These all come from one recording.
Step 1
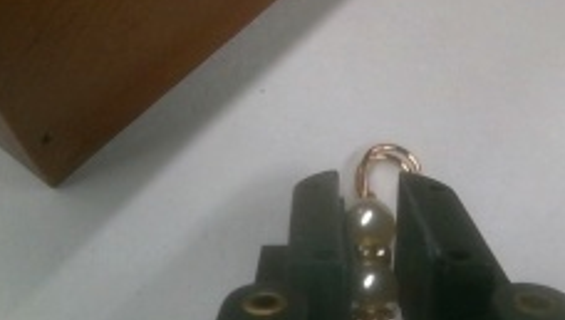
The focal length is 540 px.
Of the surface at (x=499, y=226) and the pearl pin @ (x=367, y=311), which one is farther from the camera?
The surface at (x=499, y=226), I'd say.
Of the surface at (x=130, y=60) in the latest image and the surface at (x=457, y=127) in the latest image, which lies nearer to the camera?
The surface at (x=130, y=60) in the latest image, it seems.
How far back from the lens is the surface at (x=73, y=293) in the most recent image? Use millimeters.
About 105 mm.
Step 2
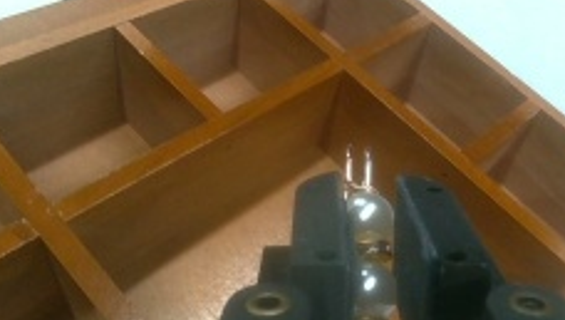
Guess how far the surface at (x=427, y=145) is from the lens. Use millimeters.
The depth is 205 mm.
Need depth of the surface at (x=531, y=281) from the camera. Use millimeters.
The depth is 197 mm.
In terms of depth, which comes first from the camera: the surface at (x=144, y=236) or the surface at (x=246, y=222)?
The surface at (x=144, y=236), by the look of it.
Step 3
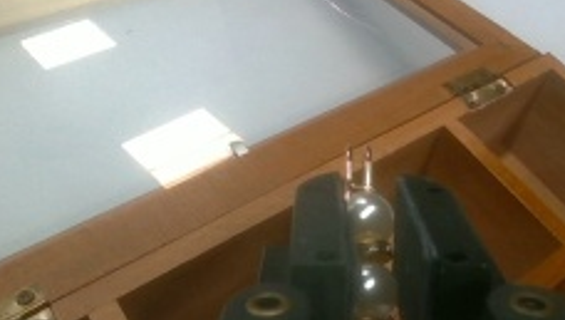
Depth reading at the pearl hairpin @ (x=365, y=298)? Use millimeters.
About 90 mm from the camera.
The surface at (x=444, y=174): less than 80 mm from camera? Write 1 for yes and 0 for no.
0
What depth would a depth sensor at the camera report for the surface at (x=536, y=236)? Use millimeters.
Close to 170 mm.
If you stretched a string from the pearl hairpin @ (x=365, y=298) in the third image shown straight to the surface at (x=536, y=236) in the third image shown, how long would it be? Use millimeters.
That's roughly 106 mm.
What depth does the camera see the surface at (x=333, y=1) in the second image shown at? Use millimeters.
I'd say 290 mm.
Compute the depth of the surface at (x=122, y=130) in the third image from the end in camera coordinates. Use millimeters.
I'd estimate 121 mm.
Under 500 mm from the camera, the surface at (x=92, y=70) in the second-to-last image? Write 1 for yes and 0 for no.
1
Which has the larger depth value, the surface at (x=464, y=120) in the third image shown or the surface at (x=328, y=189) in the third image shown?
That's the surface at (x=464, y=120) in the third image shown.
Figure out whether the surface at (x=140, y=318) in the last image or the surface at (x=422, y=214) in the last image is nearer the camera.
I'd say the surface at (x=422, y=214) in the last image.
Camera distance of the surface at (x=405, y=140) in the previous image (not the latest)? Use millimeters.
It's roughly 212 mm from the lens.
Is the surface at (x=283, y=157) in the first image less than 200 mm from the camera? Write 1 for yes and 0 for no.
1
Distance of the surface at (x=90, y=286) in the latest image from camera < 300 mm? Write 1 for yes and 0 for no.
1
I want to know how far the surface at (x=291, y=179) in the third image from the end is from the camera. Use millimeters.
120 mm or so.
